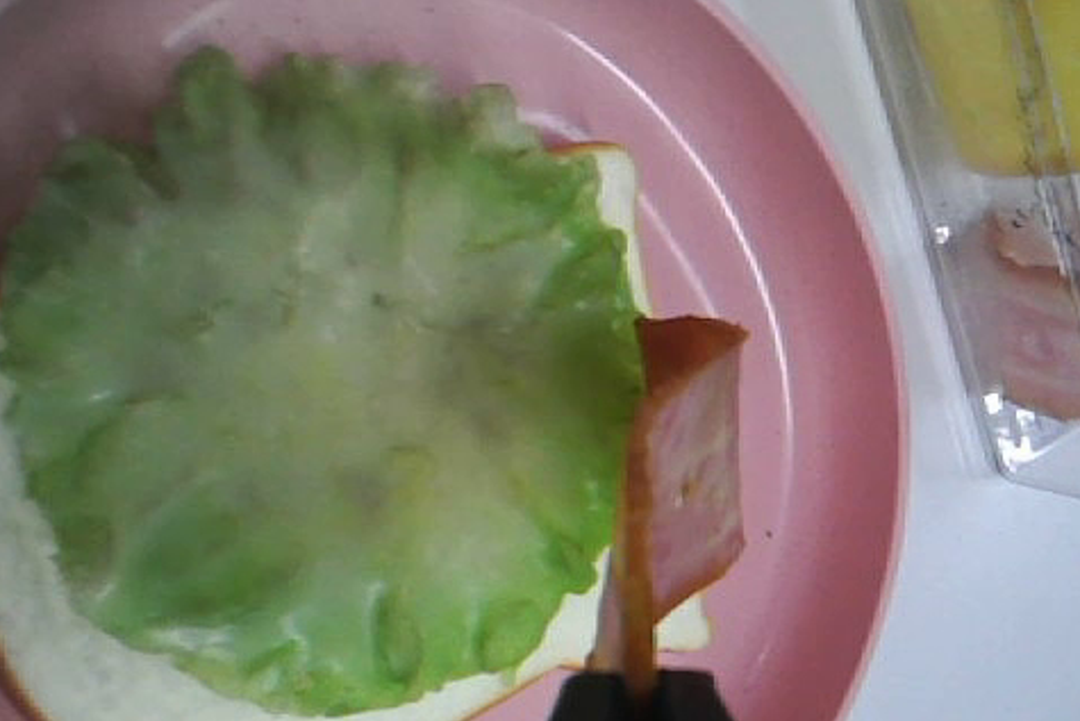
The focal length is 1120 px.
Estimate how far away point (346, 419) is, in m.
0.188
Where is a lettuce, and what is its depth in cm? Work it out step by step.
Location: (319, 358)
Opposite edges: (286, 711), (346, 64)
Span in the image = sqrt((346 - 286)^2 + (711 - 64)^2) = 650 px
Physical span ≈ 11.3 cm
Depth = focal length * physical span / span in the image = 1120 * 11.3 / 650 = 19.5 cm
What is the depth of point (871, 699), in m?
0.306
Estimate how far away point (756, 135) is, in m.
0.240
